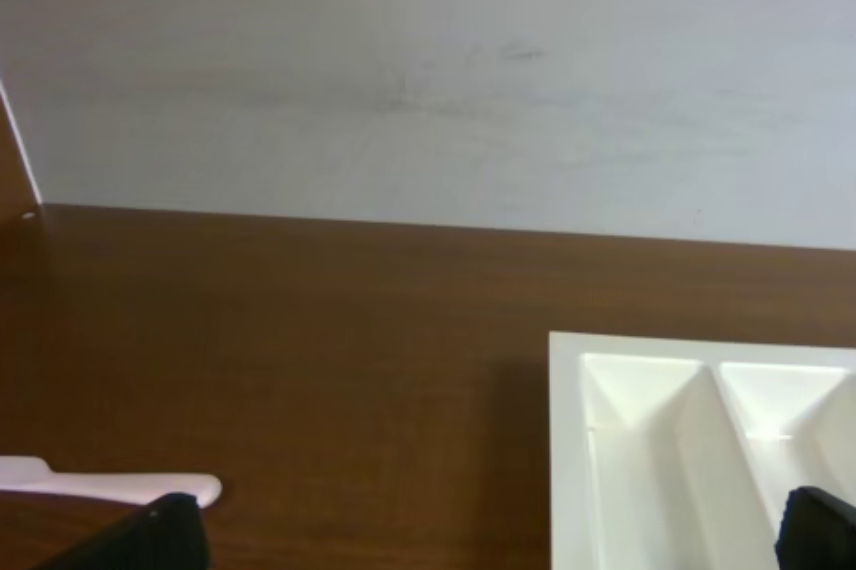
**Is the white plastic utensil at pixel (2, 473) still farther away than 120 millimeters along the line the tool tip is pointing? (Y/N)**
Y

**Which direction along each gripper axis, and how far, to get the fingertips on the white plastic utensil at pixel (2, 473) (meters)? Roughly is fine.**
left 0.26, down 0.15, forward 0.18

